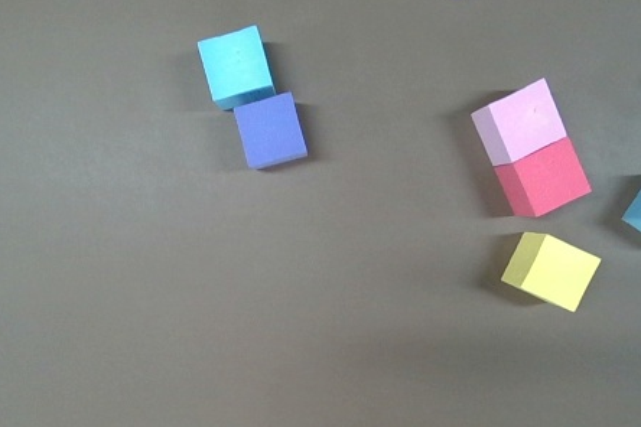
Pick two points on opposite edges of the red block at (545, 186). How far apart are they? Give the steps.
True span ≈ 5.8 cm
Edges: (532, 155), (555, 208)
Span in pixels = √((555 - 532)² + (208 - 155)²) = 58 px
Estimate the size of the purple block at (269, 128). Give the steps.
True span ≈ 6.5 cm
Edges: (262, 100), (279, 164)
Span in pixels = √((279 - 262)² + (164 - 100)²) = 66 px
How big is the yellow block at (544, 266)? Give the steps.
True span ≈ 7.9 cm
Edges: (514, 252), (586, 286)
Span in pixels = √((586 - 514)² + (286 - 252)²) = 80 px
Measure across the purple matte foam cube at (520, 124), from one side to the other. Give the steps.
True span ≈ 6.0 cm
Edges: (506, 97), (534, 151)
Span in pixels = √((534 - 506)² + (151 - 97)²) = 61 px
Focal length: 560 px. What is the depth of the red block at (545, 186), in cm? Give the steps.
Depth = focal length · true span / span in pixels = 560 · 5.8 / 58 = 56.0 cm
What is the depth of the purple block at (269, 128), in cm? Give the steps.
Depth = focal length · true span / span in pixels = 560 · 6.5 / 66 = 55.2 cm
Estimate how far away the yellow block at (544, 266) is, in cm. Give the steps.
Depth = focal length · true span / span in pixels = 560 · 7.9 / 80 = 55.3 cm
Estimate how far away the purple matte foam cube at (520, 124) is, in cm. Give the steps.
Depth = focal length · true span / span in pixels = 560 · 6.0 / 61 = 55.1 cm
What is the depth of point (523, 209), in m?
0.58
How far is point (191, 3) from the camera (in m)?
0.59
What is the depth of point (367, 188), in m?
0.62
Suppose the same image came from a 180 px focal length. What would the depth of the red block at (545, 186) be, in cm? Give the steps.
Depth = focal length · true span / span in pixels = 180 · 5.8 / 58 = 18.0 cm
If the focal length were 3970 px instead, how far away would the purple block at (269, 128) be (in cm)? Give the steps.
Depth = focal length · true span / span in pixels = 3970 · 6.5 / 66 = 391.0 cm
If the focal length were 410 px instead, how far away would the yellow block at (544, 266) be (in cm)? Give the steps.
Depth = focal length · true span / span in pixels = 410 · 7.9 / 80 = 40.5 cm
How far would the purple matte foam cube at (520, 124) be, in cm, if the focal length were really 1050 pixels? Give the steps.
Depth = focal length · true span / span in pixels = 1050 · 6.0 / 61 = 103.3 cm
